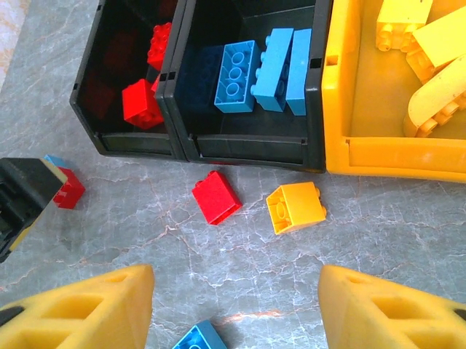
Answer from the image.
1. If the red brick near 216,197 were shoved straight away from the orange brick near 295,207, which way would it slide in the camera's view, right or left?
left
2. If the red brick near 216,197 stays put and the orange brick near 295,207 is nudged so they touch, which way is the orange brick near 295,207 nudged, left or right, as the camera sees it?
left
